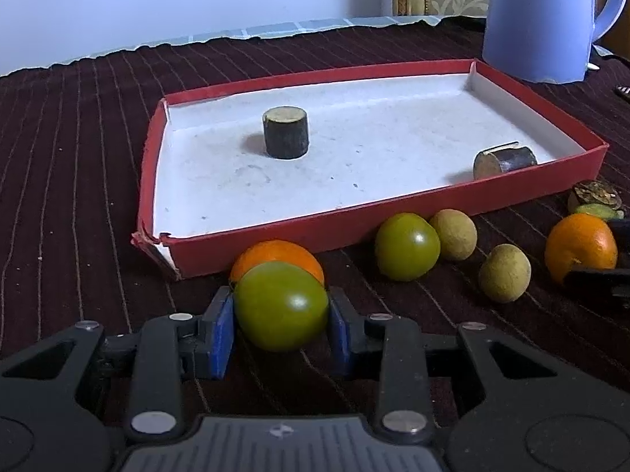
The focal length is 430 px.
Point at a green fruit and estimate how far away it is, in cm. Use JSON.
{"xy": [279, 302], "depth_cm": 12.8}
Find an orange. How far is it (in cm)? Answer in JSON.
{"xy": [581, 238], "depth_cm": 17.7}
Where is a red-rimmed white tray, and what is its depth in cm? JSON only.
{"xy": [397, 134], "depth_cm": 33.3}
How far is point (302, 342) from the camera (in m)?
0.129
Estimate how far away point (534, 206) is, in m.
0.249
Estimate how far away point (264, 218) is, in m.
0.260
